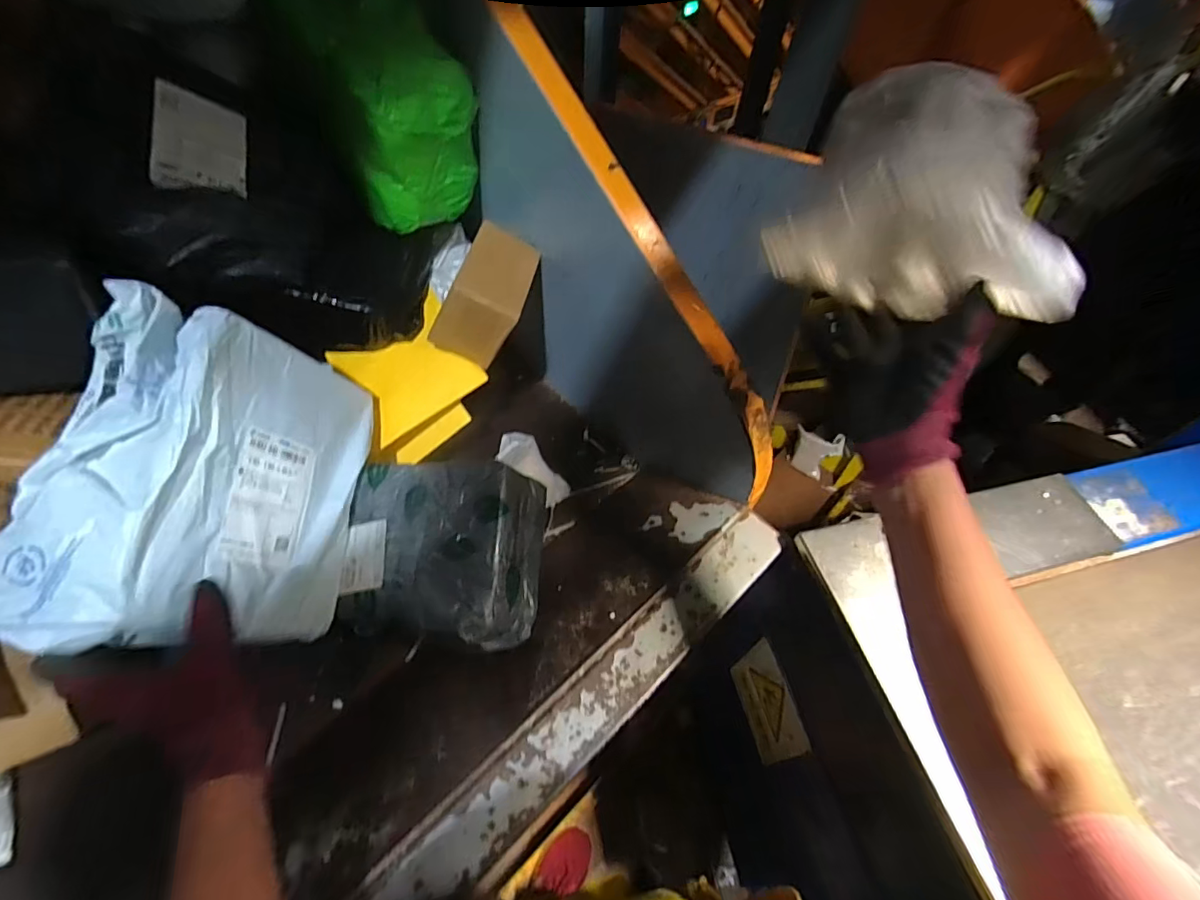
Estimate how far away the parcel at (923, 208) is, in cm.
44.6
